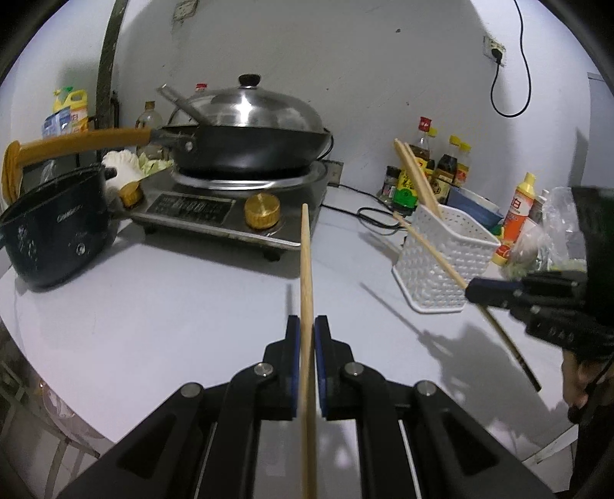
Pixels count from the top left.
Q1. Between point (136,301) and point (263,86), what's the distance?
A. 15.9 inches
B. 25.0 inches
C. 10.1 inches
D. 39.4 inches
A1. B.

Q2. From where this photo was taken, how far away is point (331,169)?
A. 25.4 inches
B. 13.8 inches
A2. A.

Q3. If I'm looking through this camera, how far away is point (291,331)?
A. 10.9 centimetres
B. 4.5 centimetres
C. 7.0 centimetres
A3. A.

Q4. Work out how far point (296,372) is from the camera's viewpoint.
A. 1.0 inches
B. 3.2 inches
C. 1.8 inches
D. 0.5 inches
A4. B.

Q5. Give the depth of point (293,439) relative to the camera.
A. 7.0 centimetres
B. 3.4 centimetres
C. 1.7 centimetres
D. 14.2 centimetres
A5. D.

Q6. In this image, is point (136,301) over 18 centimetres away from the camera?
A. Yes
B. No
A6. A.

